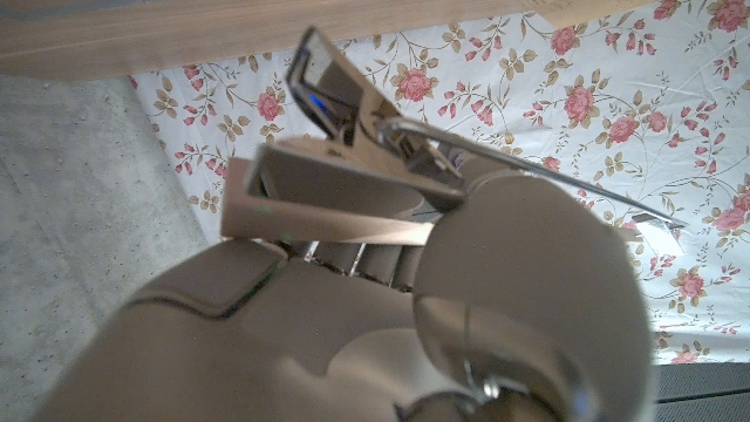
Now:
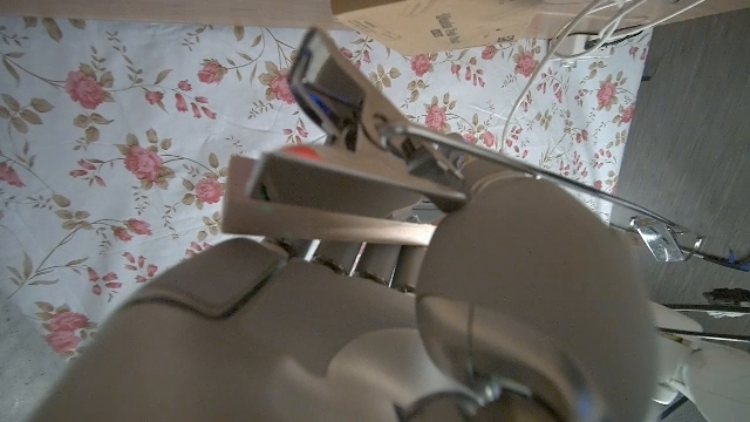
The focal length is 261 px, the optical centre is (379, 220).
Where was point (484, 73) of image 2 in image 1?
[656, 37]
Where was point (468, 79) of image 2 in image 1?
[630, 48]
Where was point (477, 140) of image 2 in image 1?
[639, 124]
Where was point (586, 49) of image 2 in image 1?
out of view
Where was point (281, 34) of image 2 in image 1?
[413, 35]
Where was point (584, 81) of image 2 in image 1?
out of view
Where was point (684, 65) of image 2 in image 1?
out of view
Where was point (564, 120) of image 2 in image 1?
out of view
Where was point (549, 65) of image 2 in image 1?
out of view
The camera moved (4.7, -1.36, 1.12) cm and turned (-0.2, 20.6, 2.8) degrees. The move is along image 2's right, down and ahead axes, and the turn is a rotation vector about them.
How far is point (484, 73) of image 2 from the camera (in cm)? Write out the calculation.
Same point in image 1: (656, 37)
Lens distortion: small, but non-square pixels can throw off triangulation
Estimated depth ≈ 62.5 cm
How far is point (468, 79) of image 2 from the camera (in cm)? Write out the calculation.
Same point in image 1: (630, 48)
Lens distortion: small, but non-square pixels can throw off triangulation
Estimated depth ≈ 61.3 cm
